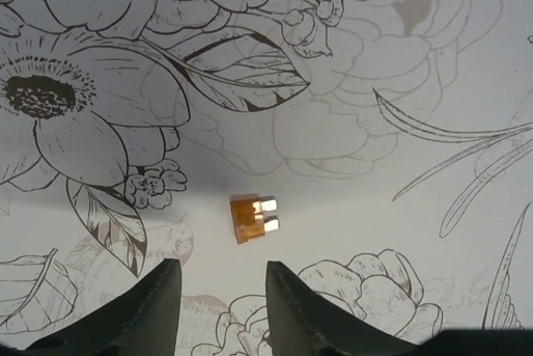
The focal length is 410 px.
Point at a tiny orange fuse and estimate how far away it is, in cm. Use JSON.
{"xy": [250, 222], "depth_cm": 16.9}
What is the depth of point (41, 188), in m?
0.156
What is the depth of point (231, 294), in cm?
19.1
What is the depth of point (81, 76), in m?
0.137
